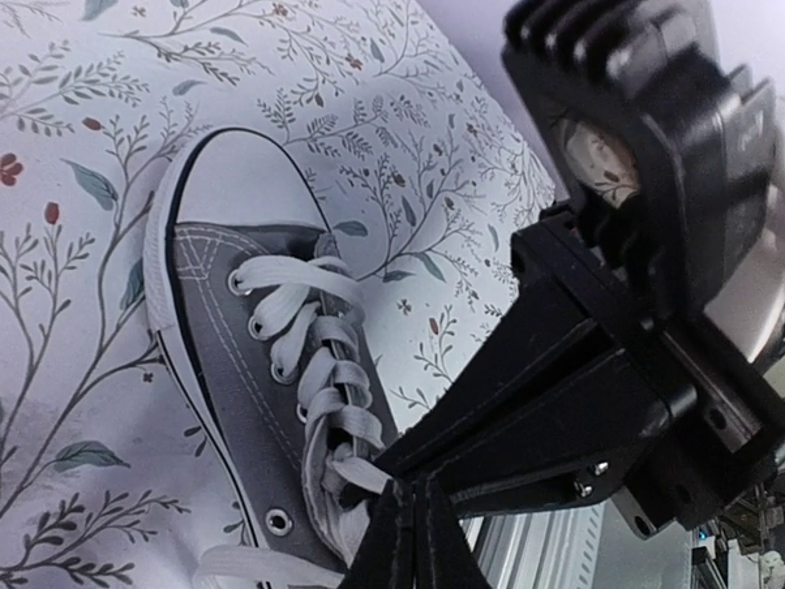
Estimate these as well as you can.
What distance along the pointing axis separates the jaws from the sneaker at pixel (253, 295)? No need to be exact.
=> The sneaker at pixel (253, 295): 6cm.
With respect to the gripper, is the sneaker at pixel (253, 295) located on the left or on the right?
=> left
